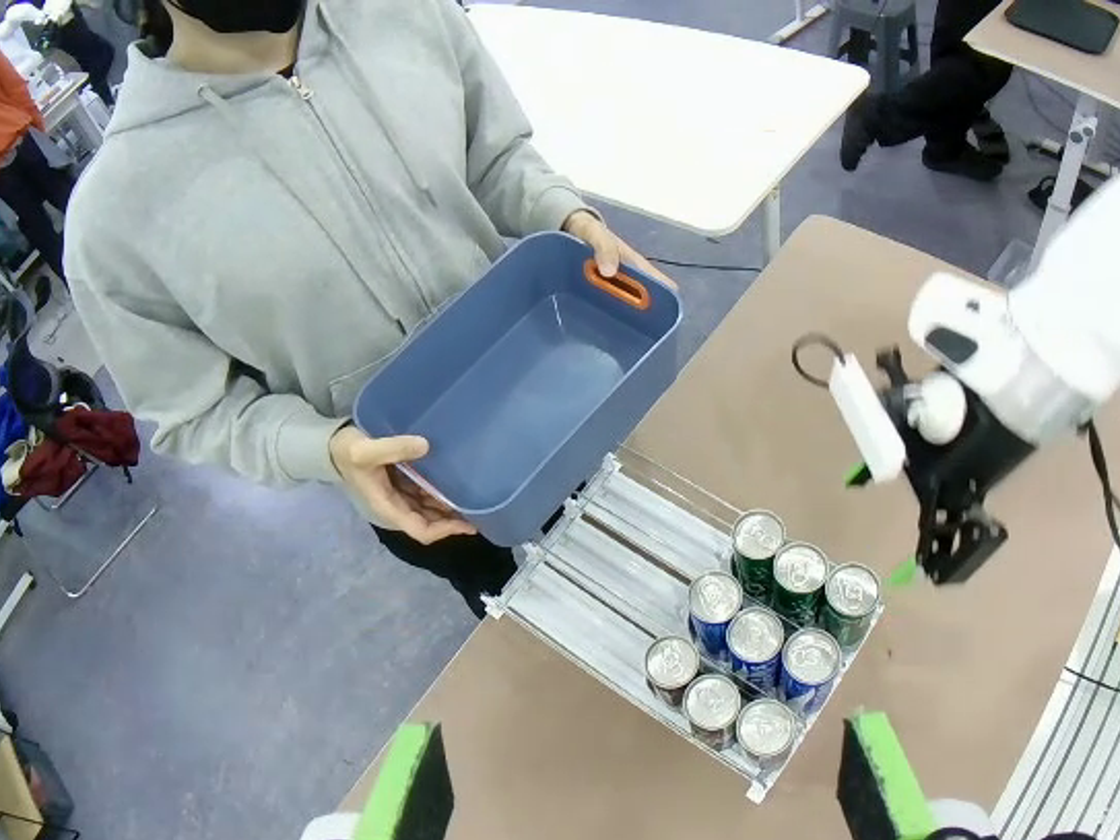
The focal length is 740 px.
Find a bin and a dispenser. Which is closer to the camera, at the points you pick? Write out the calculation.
Bin: at (512, 395), depth ≈ 74.6 cm
Dispenser: at (603, 547), depth ≈ 86.5 cm
Compare the depths: 74.6 < 86.5
Answer: bin
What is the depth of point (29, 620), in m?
2.006
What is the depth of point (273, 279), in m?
0.576
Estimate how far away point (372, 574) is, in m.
1.924
